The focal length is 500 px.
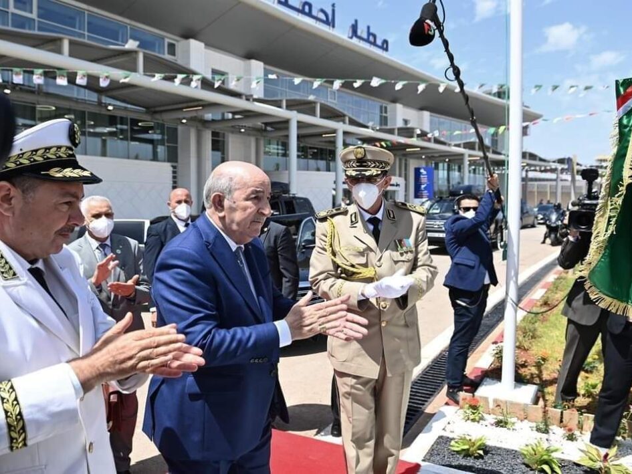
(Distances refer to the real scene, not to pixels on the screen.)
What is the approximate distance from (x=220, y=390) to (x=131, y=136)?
2022 centimetres

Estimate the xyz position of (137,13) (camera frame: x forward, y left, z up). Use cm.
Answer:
(2118, 752, 944)

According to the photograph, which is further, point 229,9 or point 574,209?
point 229,9

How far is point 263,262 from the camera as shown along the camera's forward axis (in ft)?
8.42

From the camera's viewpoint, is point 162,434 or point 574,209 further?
point 574,209

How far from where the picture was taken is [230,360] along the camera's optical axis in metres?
1.99

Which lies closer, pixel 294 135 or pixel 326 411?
pixel 326 411

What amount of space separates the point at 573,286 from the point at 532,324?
273 centimetres

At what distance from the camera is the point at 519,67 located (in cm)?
413

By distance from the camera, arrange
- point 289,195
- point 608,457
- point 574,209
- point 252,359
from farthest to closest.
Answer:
1. point 289,195
2. point 574,209
3. point 608,457
4. point 252,359

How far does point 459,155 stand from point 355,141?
1112 cm

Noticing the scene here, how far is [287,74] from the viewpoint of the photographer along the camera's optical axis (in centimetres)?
2948

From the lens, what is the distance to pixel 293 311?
218cm

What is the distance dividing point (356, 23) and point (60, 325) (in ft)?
122

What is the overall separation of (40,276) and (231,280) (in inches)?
29.6

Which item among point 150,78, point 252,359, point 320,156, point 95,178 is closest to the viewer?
point 95,178

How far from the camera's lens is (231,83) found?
22.5 metres

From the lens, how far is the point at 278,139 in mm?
26944

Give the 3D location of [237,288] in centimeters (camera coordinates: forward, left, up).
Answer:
(221, 35, -23)

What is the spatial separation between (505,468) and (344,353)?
145 centimetres

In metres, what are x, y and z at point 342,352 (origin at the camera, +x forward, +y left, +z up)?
(3.11, -0.16, -0.72)

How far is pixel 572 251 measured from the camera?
13.0 feet

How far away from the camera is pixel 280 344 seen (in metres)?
2.09
